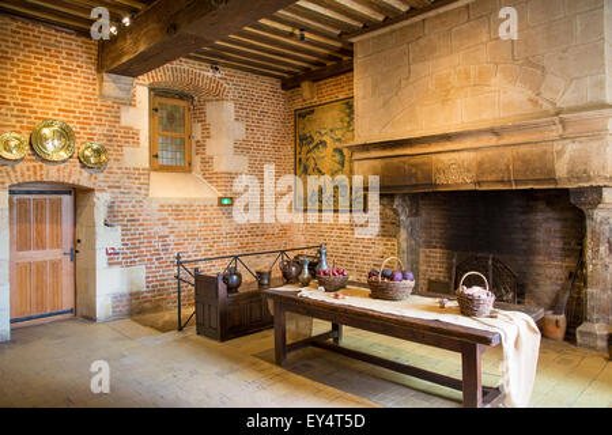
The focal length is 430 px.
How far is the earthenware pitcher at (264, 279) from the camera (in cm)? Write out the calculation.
Opposite edges: (263, 270), (263, 288)
True span ≈ 22.4 cm
Span in the image = 288 − 270 = 18 px
Distance from the camera = focal length × true span / span in the image = 430 × 22.4 / 18 = 535.1 cm
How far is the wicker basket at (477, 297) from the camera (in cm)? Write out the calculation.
Opposite edges: (475, 270), (475, 317)
True span ≈ 32.6 cm
Span in the image = 317 − 270 = 47 px
Distance from the camera = focal length × true span / span in the image = 430 × 32.6 / 47 = 298.3 cm
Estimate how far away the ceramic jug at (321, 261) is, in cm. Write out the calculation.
Opposite edges: (322, 243), (322, 271)
True span ≈ 30.0 cm
Span in the image = 271 − 243 = 28 px
Distance from the camera = focal length × true span / span in the image = 430 × 30.0 / 28 = 460.7 cm
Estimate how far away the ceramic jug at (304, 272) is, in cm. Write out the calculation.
Opposite edges: (302, 259), (306, 286)
True span ≈ 28.5 cm
Span in the image = √((306 − 302)² + (286 − 259)²) = 27 px
Distance from the camera = focal length × true span / span in the image = 430 × 28.5 / 27 = 453.9 cm
